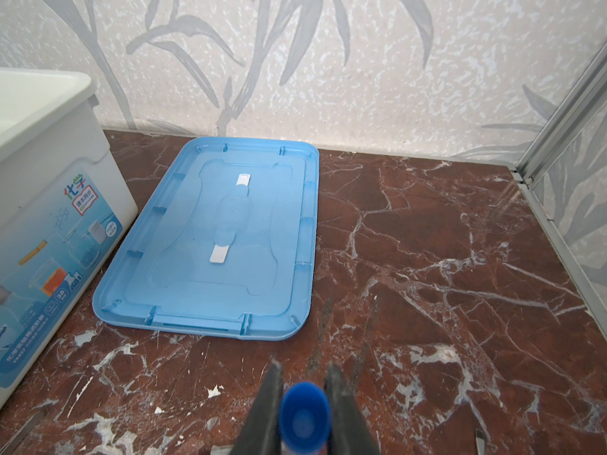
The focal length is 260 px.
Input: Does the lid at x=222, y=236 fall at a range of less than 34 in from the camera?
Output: Yes
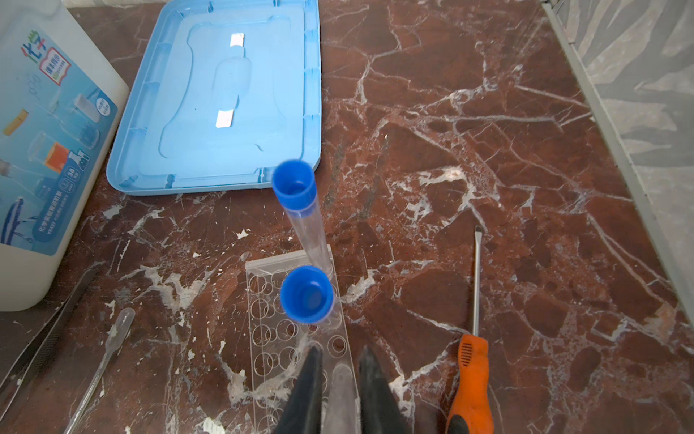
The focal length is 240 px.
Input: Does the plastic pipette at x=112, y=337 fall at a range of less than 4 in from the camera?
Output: No
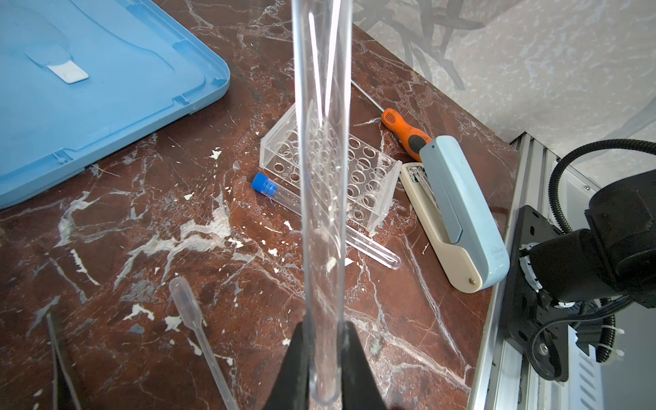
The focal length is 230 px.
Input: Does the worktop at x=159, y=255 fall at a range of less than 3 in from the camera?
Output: No
